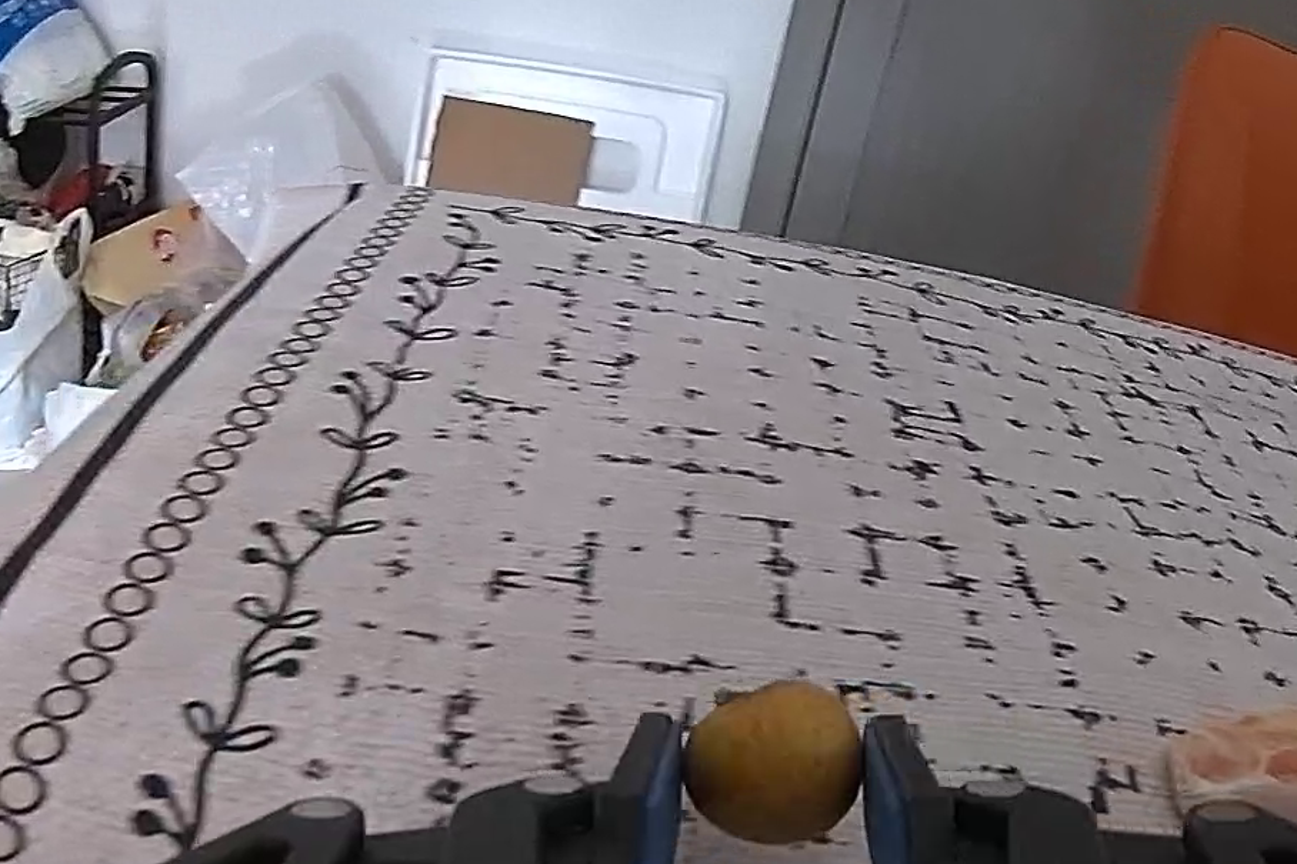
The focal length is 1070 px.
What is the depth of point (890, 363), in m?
0.369
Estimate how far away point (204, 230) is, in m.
1.413
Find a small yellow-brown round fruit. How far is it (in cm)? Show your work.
Position in the image: (769, 757)
Edge pixels: (772, 684), (772, 844)
Apparent size = 844 - 684 = 160 px
Physical size ≈ 2.2 cm
Depth = focal length · physical size / apparent size = 1070 · 2.2 / 160 = 14.7 cm
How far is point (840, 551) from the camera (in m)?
0.262
